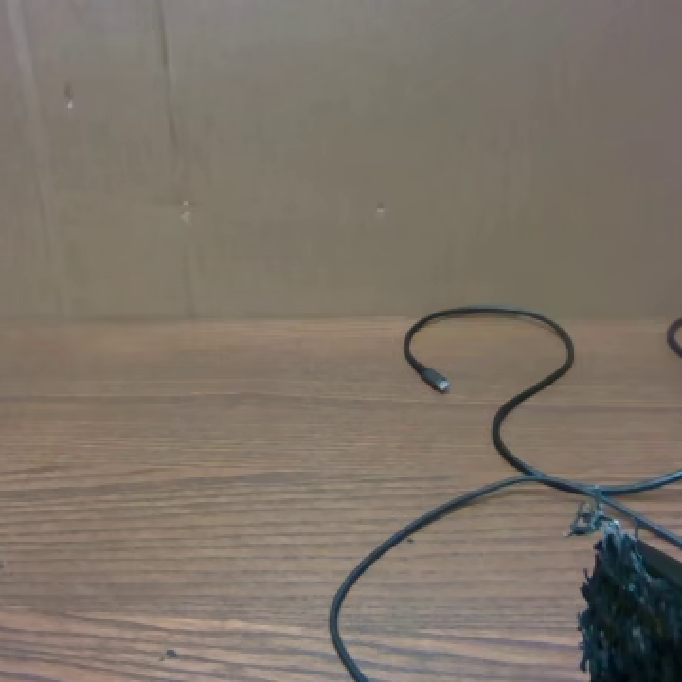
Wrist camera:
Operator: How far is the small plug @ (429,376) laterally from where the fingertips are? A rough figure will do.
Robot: Right: 0.11 m.
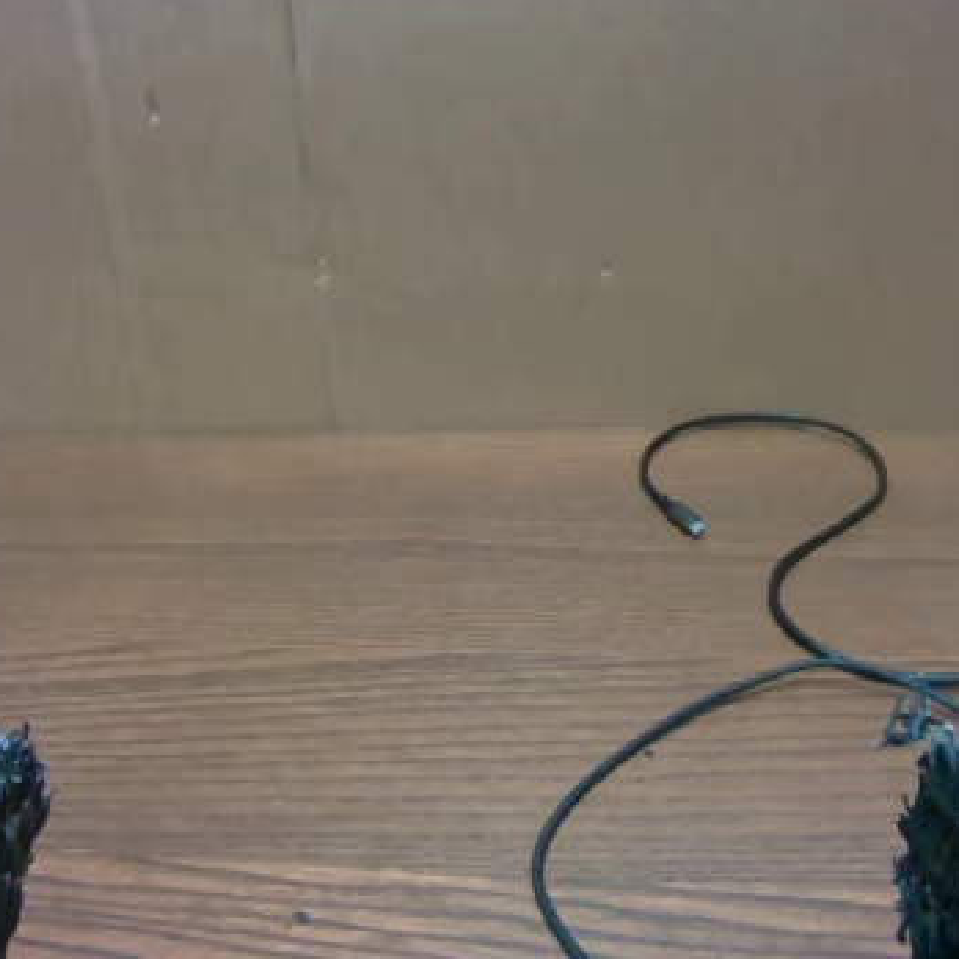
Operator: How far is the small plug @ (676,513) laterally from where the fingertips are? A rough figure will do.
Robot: Right: 0.11 m.
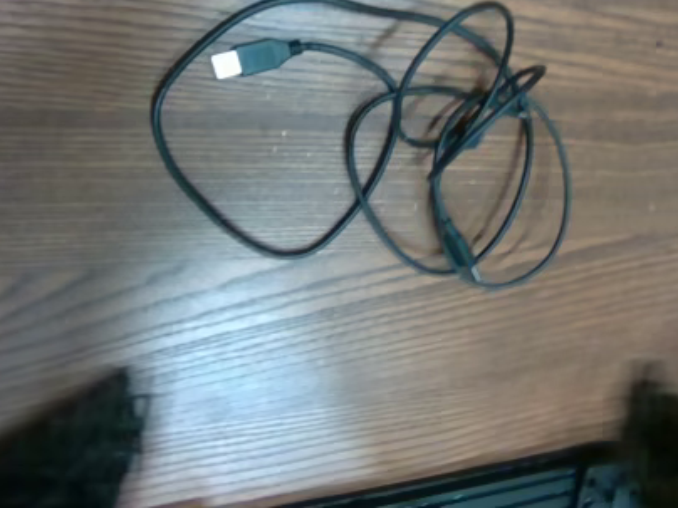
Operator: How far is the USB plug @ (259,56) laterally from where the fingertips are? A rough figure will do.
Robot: Left: 0.07 m.
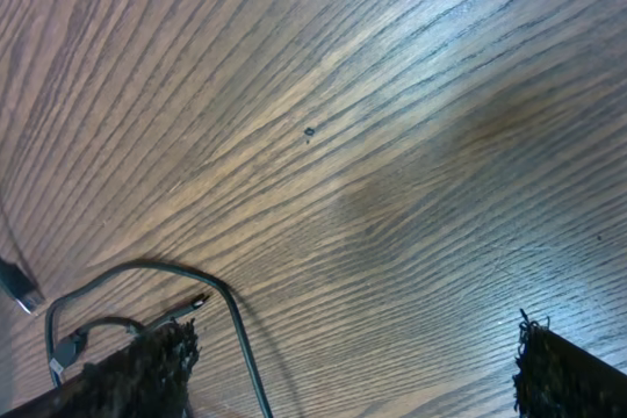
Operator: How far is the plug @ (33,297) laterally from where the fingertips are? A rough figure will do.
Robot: Left: 0.26 m.
